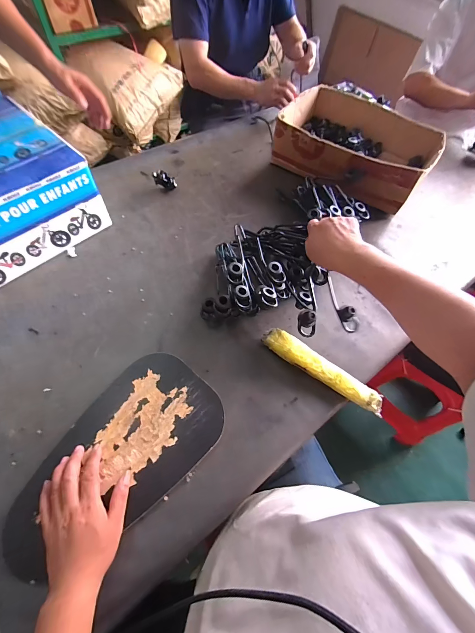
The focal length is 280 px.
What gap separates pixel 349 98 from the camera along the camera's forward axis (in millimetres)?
887

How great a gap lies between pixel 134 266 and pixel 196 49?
80.9cm

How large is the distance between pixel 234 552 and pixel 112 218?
0.744 metres

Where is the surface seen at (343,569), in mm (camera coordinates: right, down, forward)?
(89, 213, 233)

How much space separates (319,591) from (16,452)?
1.569ft

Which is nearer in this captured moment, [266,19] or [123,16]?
[266,19]

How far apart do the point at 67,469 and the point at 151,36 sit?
2.216 m

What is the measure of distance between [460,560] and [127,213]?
83.4cm

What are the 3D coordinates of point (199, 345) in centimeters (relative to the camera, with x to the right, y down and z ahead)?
(-7.8, 5.9, 56.8)

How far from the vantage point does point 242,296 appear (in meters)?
0.526

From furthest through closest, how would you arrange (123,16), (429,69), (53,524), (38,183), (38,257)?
1. (123,16)
2. (429,69)
3. (38,257)
4. (38,183)
5. (53,524)

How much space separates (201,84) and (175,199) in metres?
0.515

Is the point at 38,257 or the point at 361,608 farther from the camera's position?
the point at 38,257

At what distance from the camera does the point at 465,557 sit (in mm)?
192

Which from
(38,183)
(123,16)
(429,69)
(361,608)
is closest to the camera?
(361,608)

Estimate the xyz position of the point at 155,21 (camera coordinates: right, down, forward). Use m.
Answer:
(-0.405, -1.461, 1.369)

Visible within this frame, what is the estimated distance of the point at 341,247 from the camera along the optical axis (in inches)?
16.92

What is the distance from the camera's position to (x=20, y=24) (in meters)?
0.592

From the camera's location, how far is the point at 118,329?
1.899 feet

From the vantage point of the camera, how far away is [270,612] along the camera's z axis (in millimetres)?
257

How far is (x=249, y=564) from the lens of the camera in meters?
0.324

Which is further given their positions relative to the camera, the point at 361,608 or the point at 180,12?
the point at 180,12

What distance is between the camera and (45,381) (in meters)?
0.512
